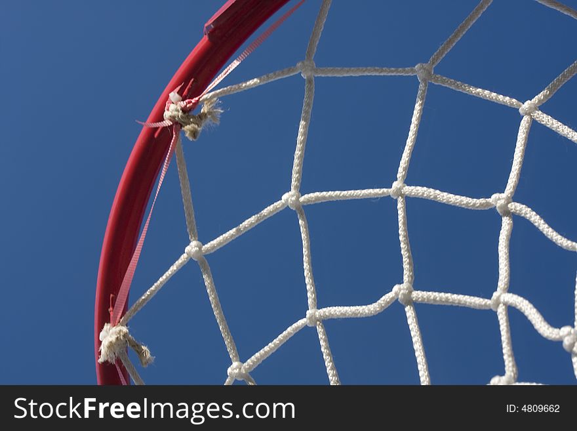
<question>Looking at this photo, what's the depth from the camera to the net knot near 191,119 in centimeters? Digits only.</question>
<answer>67.2</answer>
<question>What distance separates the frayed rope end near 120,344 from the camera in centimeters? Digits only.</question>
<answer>68.0</answer>
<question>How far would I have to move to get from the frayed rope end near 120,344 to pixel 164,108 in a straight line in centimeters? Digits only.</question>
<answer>15.1</answer>
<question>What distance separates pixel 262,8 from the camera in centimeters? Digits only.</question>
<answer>66.9</answer>
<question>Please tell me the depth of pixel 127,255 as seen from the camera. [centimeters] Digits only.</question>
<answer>69.4</answer>
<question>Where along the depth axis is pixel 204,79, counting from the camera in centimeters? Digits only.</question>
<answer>67.8</answer>
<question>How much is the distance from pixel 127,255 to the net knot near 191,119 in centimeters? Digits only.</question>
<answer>9.9</answer>
